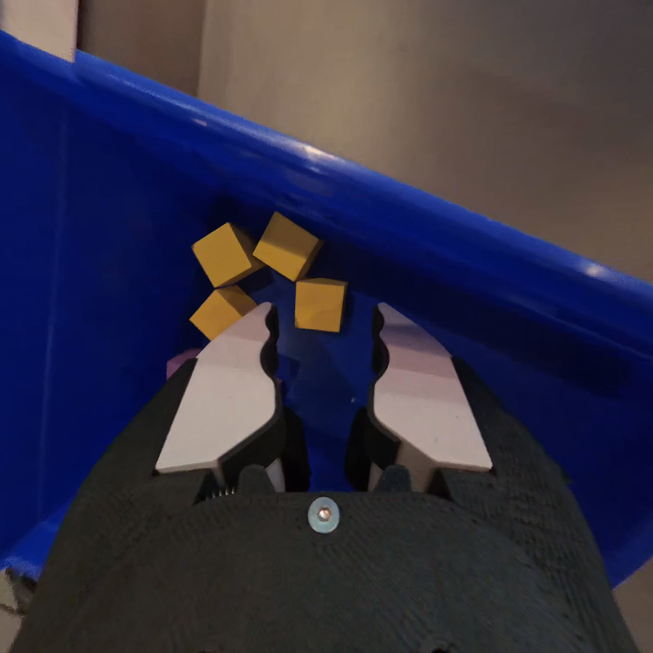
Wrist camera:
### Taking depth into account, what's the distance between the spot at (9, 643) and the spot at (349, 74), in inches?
31.7 in

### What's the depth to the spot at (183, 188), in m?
0.138 m

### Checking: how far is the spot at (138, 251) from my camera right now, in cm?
13.0 cm

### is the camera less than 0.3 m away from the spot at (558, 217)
Yes

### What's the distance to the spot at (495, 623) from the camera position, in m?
0.038 m

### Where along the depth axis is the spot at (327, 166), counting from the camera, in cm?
5.7 cm

